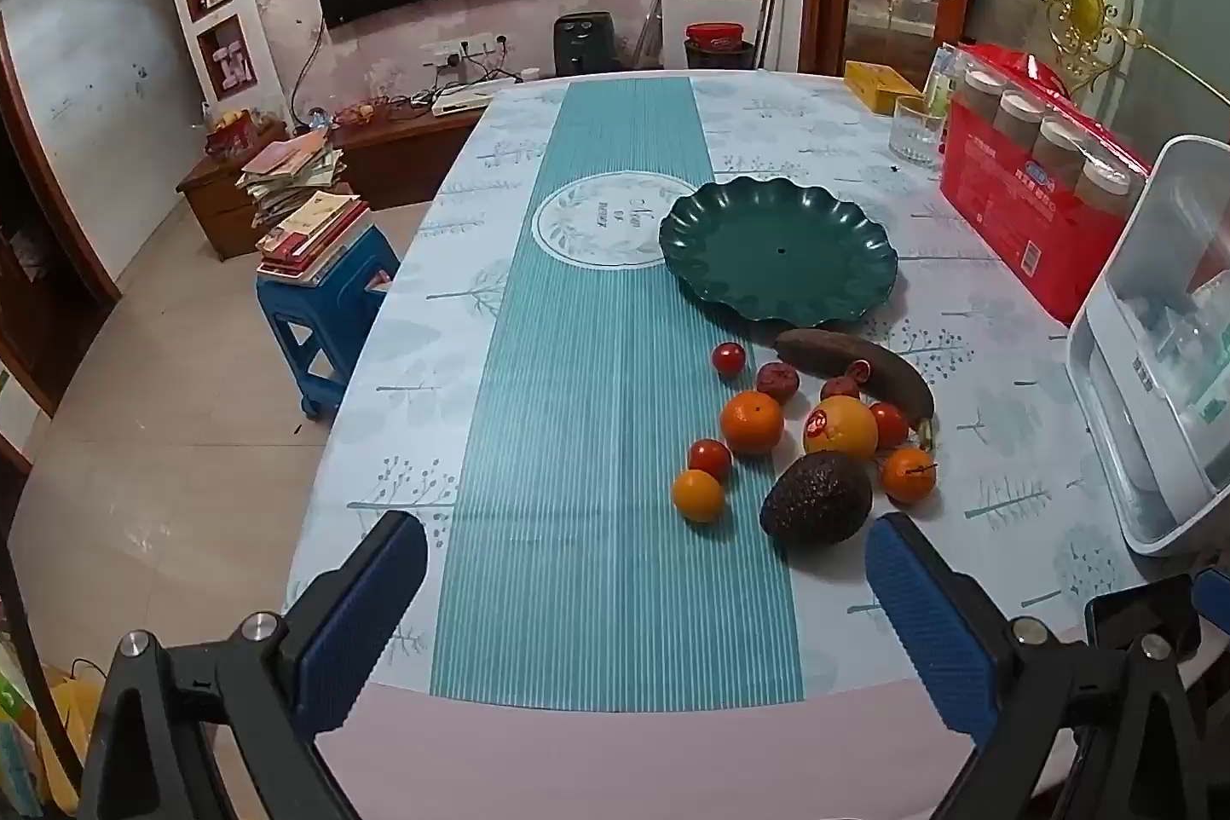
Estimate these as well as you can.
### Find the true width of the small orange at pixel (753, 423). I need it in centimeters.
~4.4 cm

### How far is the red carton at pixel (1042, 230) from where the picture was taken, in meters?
~0.429 m

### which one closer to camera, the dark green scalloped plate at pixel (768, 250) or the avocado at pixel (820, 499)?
the avocado

